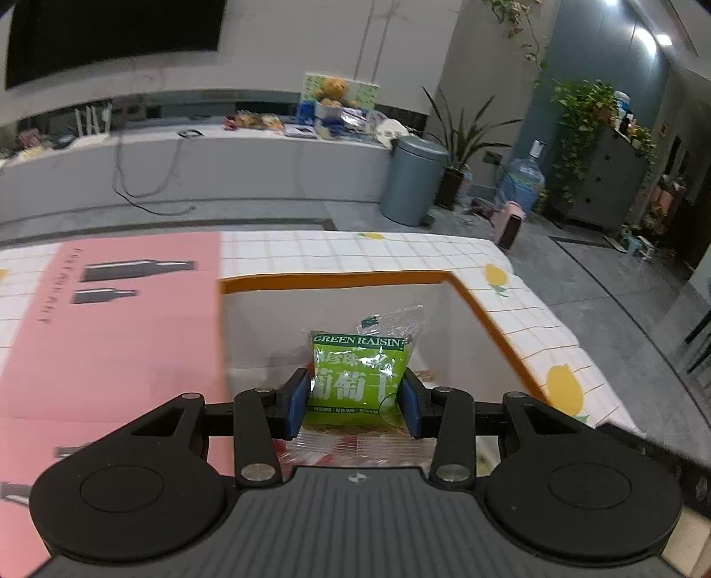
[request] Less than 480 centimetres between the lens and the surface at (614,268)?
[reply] yep
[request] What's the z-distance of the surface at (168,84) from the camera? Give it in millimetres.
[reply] approximately 1110 millimetres
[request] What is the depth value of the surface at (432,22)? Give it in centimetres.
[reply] approximately 125.0 centimetres
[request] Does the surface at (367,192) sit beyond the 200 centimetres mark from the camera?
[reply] nope
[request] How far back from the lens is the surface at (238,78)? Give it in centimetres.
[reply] approximately 122.6 centimetres
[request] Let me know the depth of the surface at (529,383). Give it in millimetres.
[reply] approximately 213 millimetres
